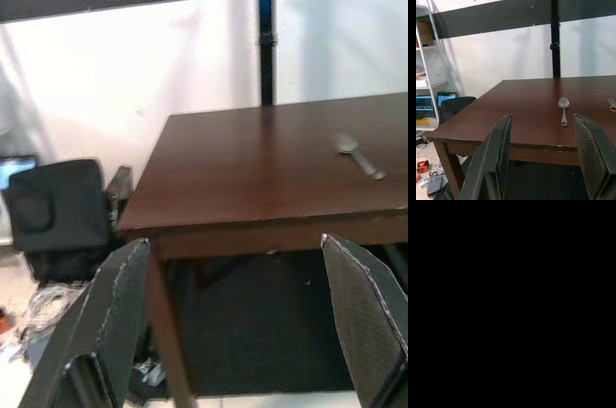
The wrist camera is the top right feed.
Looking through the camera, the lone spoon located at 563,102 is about 57.3 cm away.
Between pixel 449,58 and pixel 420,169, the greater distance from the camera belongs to pixel 449,58.
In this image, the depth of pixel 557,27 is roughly 99.2 cm.
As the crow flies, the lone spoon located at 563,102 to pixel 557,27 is 61.6 cm.
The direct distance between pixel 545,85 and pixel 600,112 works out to 39.7 cm.
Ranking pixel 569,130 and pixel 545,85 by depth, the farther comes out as pixel 545,85.
